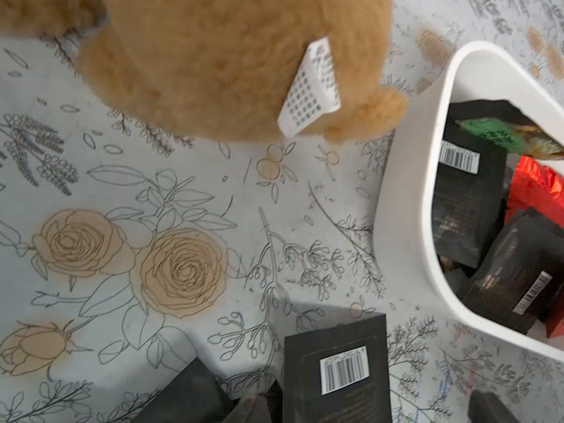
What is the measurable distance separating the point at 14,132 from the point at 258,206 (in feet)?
0.32

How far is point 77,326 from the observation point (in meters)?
0.16

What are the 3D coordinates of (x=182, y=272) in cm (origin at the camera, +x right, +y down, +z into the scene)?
(-4.3, 2.7, 17.2)

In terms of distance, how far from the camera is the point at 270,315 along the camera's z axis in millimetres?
182

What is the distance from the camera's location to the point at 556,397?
246mm

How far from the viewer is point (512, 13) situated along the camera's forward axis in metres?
0.31

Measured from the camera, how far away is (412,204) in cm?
15.5

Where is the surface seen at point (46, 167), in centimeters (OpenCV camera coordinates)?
(-9.2, -1.7, 16.4)

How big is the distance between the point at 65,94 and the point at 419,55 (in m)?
0.22

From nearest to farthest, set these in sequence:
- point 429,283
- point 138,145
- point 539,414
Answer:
point 429,283 < point 138,145 < point 539,414

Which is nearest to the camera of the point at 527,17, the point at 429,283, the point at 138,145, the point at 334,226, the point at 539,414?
the point at 429,283

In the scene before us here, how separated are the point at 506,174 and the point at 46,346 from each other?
284 millimetres

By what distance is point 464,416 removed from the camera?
0.693 ft

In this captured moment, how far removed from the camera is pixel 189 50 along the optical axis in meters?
0.11

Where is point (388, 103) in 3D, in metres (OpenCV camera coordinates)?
(0.050, -0.047, 0.149)

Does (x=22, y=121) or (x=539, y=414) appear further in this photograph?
(x=539, y=414)

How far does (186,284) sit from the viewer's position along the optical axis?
0.17m

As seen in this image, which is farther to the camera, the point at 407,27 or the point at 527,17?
the point at 527,17

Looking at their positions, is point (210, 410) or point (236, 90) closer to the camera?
point (236, 90)

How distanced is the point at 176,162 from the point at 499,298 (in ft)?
0.70

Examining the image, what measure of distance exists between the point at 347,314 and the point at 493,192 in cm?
12.5

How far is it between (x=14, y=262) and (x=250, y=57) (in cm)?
11.9

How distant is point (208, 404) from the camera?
0.504 ft
